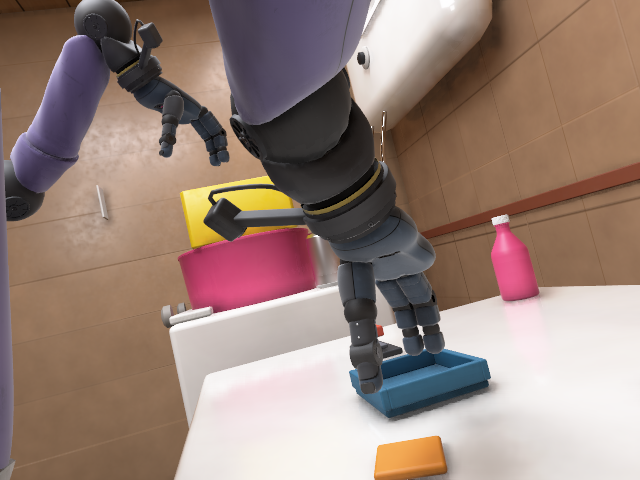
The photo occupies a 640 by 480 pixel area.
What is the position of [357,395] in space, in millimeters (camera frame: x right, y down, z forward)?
(44, 182, 532)

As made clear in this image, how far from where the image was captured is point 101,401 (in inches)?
93.92

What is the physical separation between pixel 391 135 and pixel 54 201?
6.538 ft

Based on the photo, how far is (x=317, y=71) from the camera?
0.192 metres

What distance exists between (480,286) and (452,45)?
115.0 centimetres

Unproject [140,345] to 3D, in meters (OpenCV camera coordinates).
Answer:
(-0.971, 0.571, 2.454)

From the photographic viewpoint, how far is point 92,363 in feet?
7.868

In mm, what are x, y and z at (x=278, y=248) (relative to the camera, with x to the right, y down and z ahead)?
(-136, 28, 1490)

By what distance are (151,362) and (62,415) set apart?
49.7cm

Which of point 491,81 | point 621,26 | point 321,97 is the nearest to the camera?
point 321,97

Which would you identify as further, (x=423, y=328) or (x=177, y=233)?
(x=177, y=233)

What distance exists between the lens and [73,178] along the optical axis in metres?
2.487

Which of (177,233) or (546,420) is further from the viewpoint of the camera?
(177,233)

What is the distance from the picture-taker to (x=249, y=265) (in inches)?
56.98

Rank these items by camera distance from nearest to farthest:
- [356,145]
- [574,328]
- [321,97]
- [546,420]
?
[321,97], [356,145], [546,420], [574,328]

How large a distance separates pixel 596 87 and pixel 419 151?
122.3 cm

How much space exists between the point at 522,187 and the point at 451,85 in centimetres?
63.8

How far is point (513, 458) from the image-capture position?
0.992 ft

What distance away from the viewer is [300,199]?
0.909 feet

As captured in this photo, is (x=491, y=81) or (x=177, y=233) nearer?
(x=491, y=81)

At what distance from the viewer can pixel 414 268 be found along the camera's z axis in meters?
0.351

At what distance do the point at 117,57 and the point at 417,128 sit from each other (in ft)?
6.976

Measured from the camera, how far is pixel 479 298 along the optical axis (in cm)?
227.9
